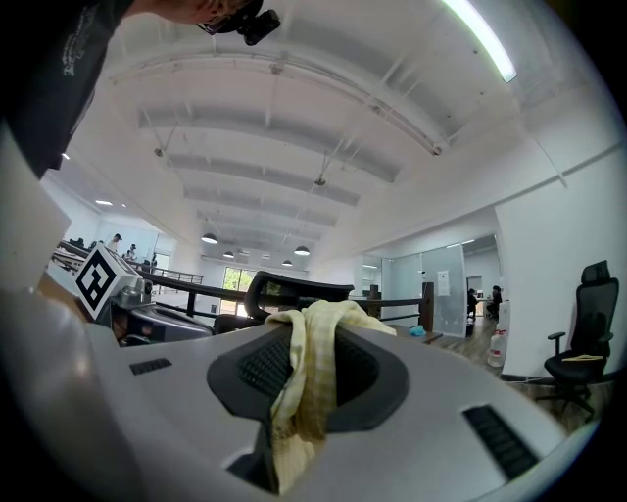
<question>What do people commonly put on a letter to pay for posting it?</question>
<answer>A postage stamp</answer>
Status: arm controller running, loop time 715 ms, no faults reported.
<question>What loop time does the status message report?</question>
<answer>The reported loop time is 715 ms.</answer>
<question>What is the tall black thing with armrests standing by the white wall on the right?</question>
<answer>It is an office chair with a headrest.</answer>
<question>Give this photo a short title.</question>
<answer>Wrist view of a bright office</answer>
<question>The bare backrest at (x=293, y=290) to the cloth at (x=309, y=378), how far? Answer in a sentence.</question>
<answer>From the bare backrest at (x=293, y=290) to the cloth at (x=309, y=378) it is 0.30 m.</answer>
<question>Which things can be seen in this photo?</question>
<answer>There are office chairs, a pale yellow cloth, a black and white patterned cube, hanging lamps, a glass partition and a few people in the background.</answer>
<question>From where this photo was taken, how far away is the spot at pixel (x=282, y=221)? Answer in a sentence.</question>
<answer>Seen from the camera, the spot at pixel (x=282, y=221) lies at a depth of 5.31 m.</answer>
<question>Find the distance between the bare backrest at (x=293, y=290) and the camera. Answer in a sentence.</question>
<answer>Measured from the camera, the bare backrest at (x=293, y=290) is 0.38 m away.</answer>
